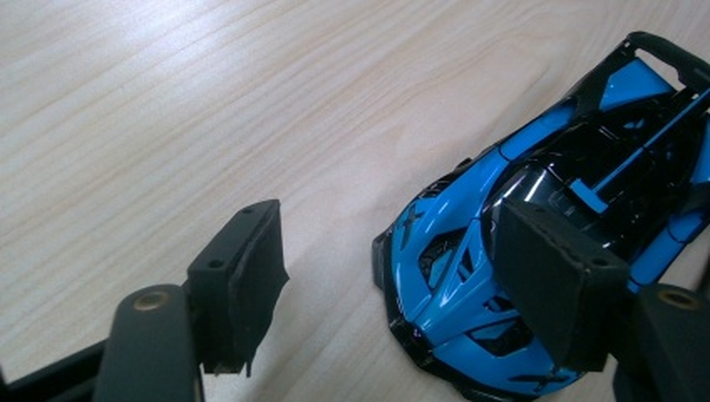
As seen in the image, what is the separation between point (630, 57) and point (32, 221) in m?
0.227

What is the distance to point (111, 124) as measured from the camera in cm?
14.5

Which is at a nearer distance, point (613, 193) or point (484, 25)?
point (613, 193)

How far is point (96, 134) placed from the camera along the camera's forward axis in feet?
0.466

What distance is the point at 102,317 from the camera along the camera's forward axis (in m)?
0.114

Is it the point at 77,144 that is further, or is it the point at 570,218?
the point at 77,144

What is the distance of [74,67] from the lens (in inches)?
6.13

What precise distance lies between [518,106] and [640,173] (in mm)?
65

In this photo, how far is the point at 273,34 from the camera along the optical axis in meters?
0.173

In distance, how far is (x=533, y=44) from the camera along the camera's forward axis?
183 mm

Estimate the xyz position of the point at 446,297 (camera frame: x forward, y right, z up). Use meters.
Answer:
(0.105, 0.027, -0.028)

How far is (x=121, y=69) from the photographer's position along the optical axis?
15.7 centimetres

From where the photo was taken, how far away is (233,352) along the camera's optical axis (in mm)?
64

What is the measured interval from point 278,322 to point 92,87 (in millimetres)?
127

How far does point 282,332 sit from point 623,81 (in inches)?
6.00

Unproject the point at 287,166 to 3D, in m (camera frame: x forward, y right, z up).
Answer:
(0.142, -0.026, 0.013)

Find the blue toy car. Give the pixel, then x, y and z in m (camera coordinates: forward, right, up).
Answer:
(580, 166), at (0.112, 0.070, 0.010)

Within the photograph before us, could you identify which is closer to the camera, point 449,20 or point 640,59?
point 640,59
